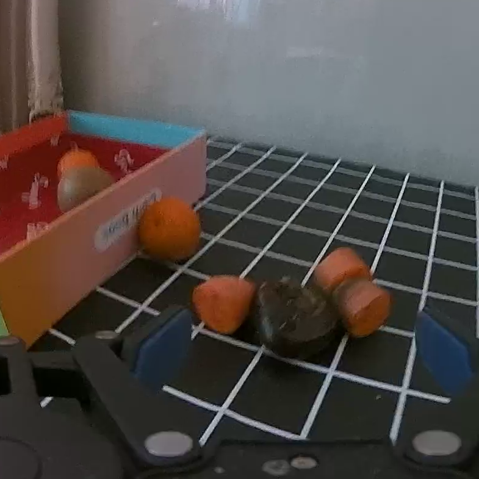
If a caption for this image read 'the orange located at [170, 223] is on the left, the dark lumpy fruit located at [296, 319] is on the right', would the caption contain an error?
no
In the camera image, which way should you not move to go from the orange located at [170, 223] toward the dark lumpy fruit located at [296, 319], right or left?
left
